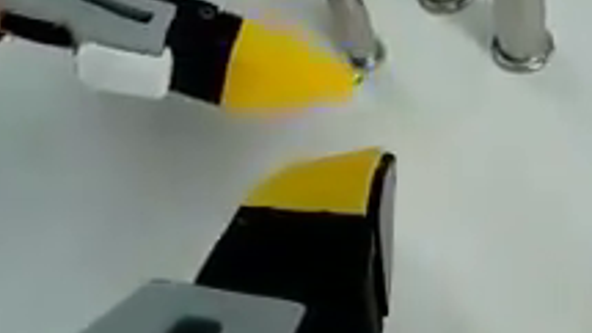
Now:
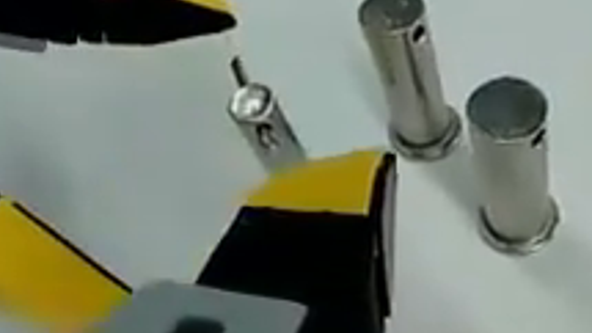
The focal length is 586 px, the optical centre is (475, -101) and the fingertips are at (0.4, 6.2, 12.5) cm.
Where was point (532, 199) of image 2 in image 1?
[534, 18]
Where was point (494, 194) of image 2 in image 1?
[503, 16]
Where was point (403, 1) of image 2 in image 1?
out of view
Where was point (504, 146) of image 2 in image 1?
out of view
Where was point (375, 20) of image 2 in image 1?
out of view
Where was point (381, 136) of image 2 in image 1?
out of view
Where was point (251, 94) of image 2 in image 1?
out of view
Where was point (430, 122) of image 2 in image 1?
out of view
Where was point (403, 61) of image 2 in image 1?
out of view
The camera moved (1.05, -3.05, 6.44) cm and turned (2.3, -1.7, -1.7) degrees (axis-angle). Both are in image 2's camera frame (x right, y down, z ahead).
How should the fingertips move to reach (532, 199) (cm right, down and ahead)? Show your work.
Match in image 1: (534, 18)
Lens distortion: too large to triangulate
Estimated depth: about 14.4 cm
Right of the camera: about 1.5 cm
Down from the camera: about 8.2 cm
From the fingertips = (right, down, depth) - fingertips = (1.5, 8.2, 14.4) - (0.4, 6.2, 12.5) = (1.1, 2.0, 1.9) cm
Is that point where the fingertips would close? no
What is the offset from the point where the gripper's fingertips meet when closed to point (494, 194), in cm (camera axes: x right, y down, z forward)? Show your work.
Match in image 1: (503, 16)
Lens distortion: too large to triangulate
Estimated depth: about 14.2 cm
Right of the camera: about 0.5 cm
Down from the camera: about 7.8 cm
From the fingertips = (right, down, depth) - fingertips = (0.5, 7.8, 14.2) - (0.4, 6.2, 12.5) = (0.1, 1.6, 1.7) cm
Is that point where the fingertips would close? no
